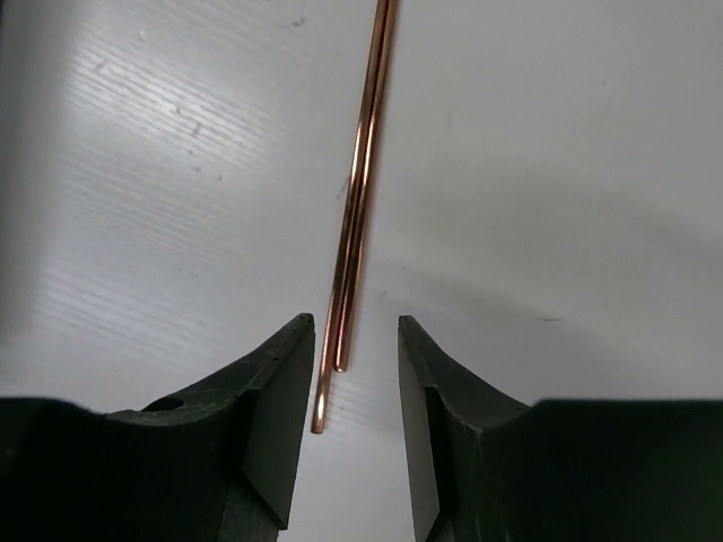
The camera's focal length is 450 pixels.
Which is further into the scene, pixel (567, 34) or pixel (324, 438)? pixel (324, 438)
How far does the camera sit from pixel (293, 516), in centimetres? about 23.9 cm
is the camera less than 30 cm away from pixel (353, 180)
Answer yes or no. yes
How far is it from pixel (695, 162) over to pixel (286, 217), in centimetres? about 19.7 cm
